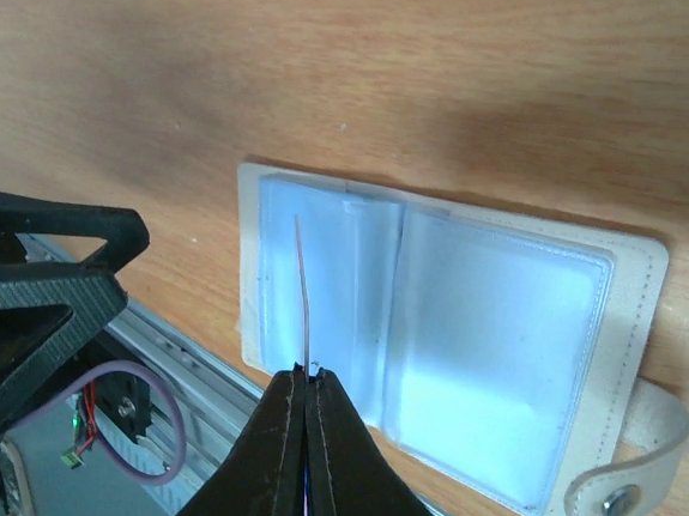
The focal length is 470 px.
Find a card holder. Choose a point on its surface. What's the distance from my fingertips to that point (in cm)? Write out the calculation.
Where the fingertips would meet: pixel (305, 394), depth ≈ 9.5 cm
Card holder: pixel (509, 329), depth ≈ 14.7 cm
Forward = object depth - fingertip depth = 14.7 - 9.5 = 5.2 cm
Right of the fingertips ≈ 6.5 cm
Down from the fingertips ≈ -0.2 cm
Distance = √(forward² + right² + down²) = √(5.2² + 6.5² + (-0.2)²) = 8.3 cm
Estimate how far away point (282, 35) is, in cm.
18.5
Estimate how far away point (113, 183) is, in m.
0.299
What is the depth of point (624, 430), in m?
0.133
